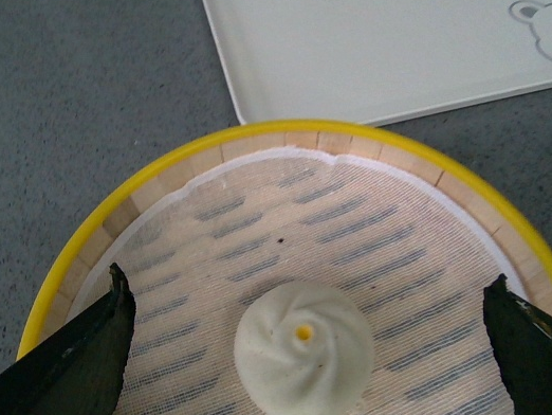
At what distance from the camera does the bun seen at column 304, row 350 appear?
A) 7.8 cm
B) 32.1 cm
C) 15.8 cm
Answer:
C
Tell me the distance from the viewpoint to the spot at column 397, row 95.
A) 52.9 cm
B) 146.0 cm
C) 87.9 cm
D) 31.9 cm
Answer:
D
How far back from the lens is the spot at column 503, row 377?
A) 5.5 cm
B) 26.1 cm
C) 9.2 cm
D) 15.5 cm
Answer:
C
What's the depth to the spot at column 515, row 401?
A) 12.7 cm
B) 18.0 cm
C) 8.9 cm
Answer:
C
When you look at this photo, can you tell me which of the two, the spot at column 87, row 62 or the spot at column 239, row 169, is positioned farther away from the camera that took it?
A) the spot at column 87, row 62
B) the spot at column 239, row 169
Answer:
A
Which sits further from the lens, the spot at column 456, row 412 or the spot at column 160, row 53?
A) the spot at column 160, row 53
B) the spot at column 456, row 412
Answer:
A
